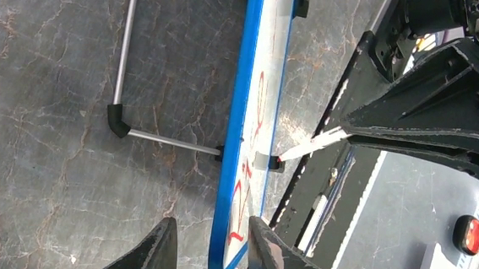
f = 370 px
Q: If a wiper moved leftward across the whole photo, which would it pass later, the metal prop leg at (119, 127) or the white marker at (333, 136)?
A: the metal prop leg
Q: Which way, right or left in the camera's view, would the white marker at (333, 136) move if kicked on the side turned away from the metal prop leg at (119, 127)?
A: left
